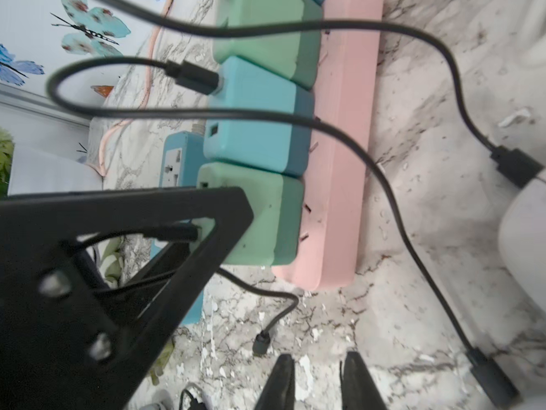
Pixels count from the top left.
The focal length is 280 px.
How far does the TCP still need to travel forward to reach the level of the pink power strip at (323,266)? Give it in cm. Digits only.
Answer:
4.0
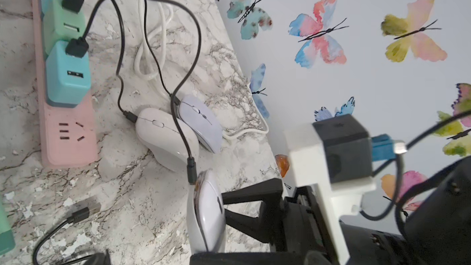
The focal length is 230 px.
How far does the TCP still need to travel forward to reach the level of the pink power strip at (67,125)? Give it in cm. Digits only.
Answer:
13.6
